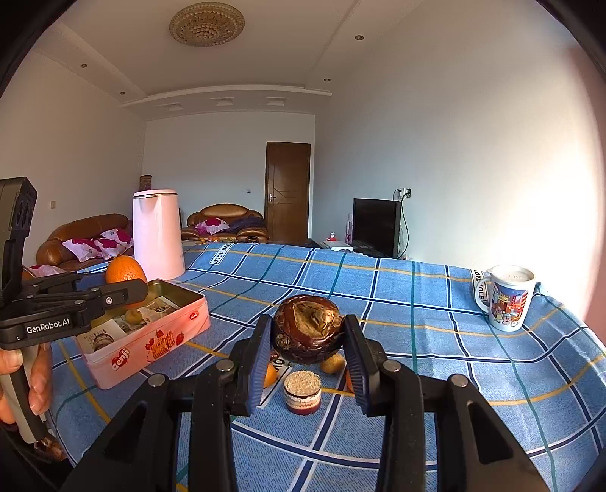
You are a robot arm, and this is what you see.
[INFO] the surface at [364, 399]/the surface at [317, 384] farther from lens: surface at [317, 384]
[INFO] the surface at [251, 423] depth (from camera) (cm): 16.1
[INFO] true distance the surface at [307, 188] to the surface at [158, 140] (cm): 326.4
[INFO] depth reading for the surface at [158, 140] (cm): 346.5
[INFO] deeper of the surface at [233, 100] and the surface at [343, 341]: surface at [233, 100]
[INFO] camera range to the surface at [307, 188] (cm): 453.0
[INFO] the surface at [364, 399] distance from the surface at [251, 423] (cm): 14.9
